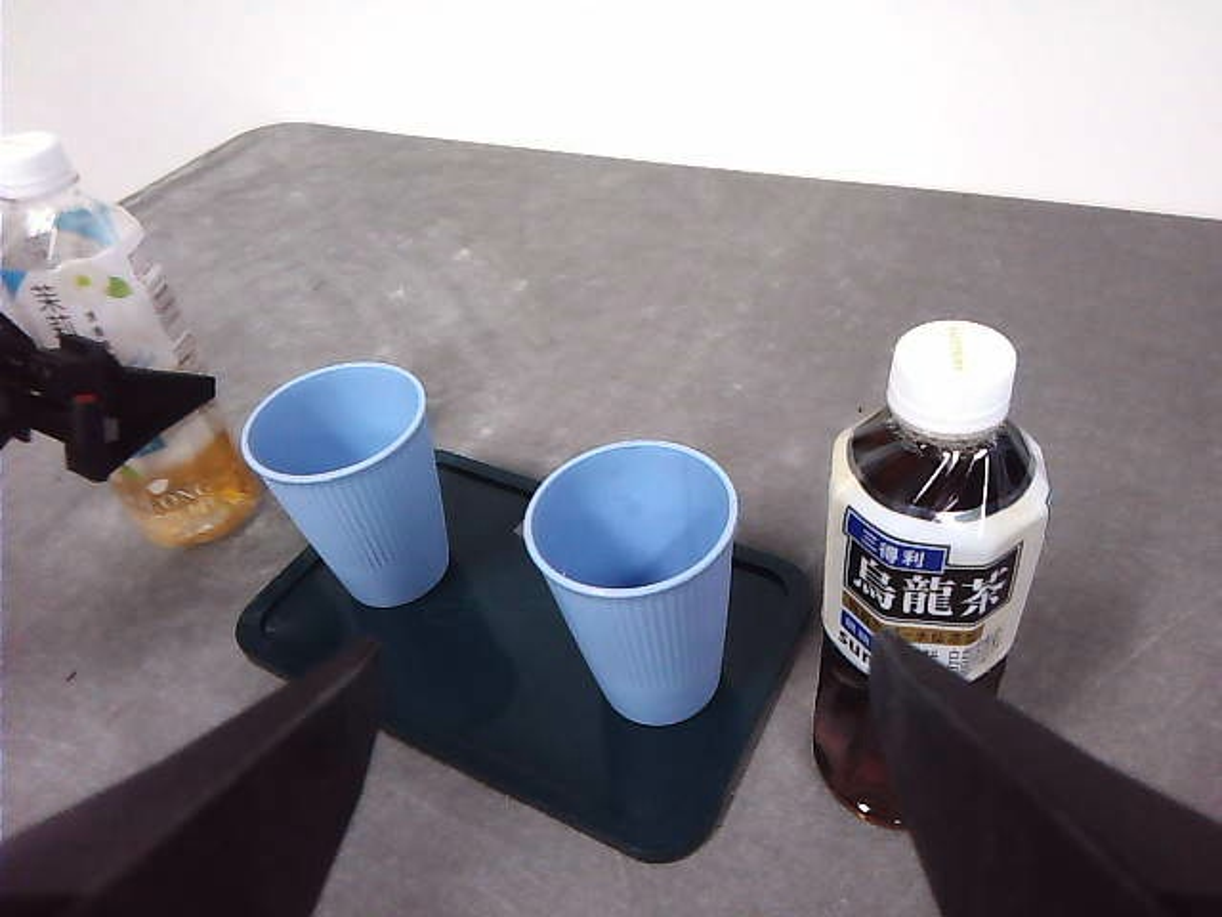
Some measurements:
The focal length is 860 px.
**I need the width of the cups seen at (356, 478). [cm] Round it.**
The cups seen at (356, 478): about 8 cm.

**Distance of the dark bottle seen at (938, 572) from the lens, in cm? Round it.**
Depth: 24 cm.

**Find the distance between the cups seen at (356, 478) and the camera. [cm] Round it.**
Roughly 37 cm.

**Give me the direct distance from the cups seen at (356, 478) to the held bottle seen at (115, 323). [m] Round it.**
0.13 m or so.

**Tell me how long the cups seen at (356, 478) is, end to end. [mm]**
Estimated 121 mm.

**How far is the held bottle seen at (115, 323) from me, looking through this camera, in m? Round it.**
Close to 0.38 m.

